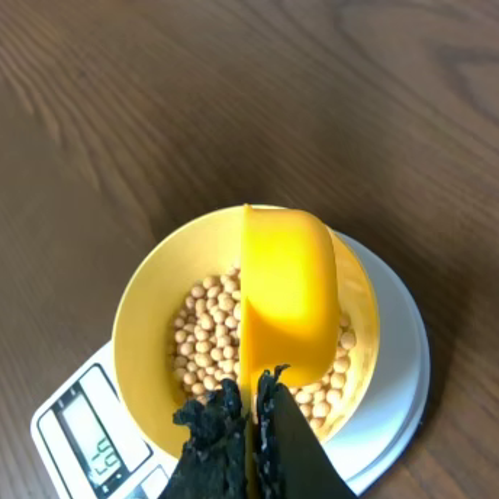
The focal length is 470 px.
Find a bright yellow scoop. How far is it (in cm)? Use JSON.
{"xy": [290, 312], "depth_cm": 13.6}
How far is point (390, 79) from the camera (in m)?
0.343
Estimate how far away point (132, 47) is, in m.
0.445
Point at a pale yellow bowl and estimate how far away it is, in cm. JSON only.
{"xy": [198, 253], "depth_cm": 24.3}
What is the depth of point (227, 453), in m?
0.072
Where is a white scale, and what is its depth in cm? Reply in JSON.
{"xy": [110, 470], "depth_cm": 25.8}
